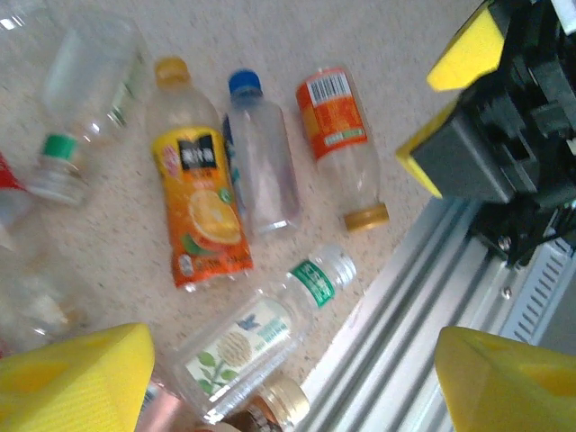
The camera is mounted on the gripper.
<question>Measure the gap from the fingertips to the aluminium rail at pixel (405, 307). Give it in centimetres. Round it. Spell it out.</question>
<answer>twenty-seven centimetres</answer>
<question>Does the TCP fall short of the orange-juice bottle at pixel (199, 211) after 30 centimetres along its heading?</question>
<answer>no</answer>
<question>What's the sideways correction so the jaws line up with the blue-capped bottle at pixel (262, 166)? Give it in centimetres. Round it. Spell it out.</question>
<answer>three centimetres left</answer>
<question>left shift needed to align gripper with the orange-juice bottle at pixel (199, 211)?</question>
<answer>yes</answer>
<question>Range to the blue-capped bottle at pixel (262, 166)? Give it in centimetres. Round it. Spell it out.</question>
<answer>twenty-nine centimetres</answer>
